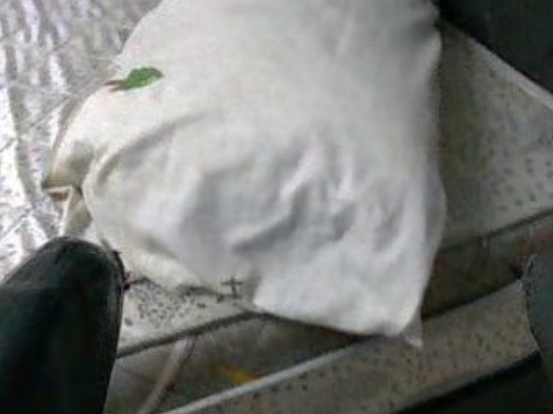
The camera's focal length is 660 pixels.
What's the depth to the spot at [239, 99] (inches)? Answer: Roughly 21.4 inches.
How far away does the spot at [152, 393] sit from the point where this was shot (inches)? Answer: Close to 21.3 inches.
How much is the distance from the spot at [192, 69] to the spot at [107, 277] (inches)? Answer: Somewhere around 19.6 inches.
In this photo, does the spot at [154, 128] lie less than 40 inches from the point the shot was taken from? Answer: yes
